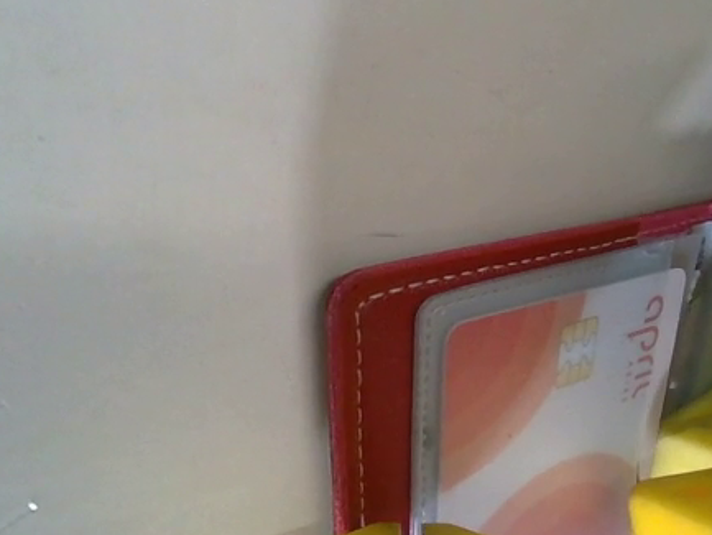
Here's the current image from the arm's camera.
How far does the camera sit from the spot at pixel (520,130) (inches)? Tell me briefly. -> Measured from the camera, the spot at pixel (520,130) is 3.7 in away.
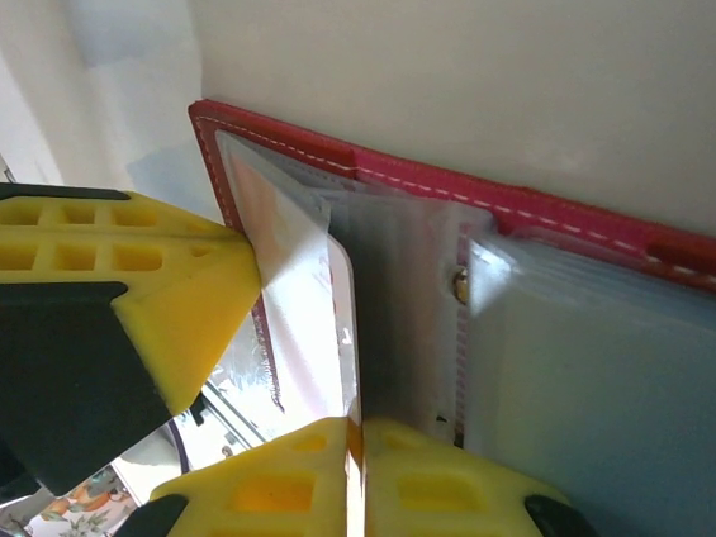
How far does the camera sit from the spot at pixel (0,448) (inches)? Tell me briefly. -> Measured from the camera, the spot at pixel (0,448) is 4.2 in away.
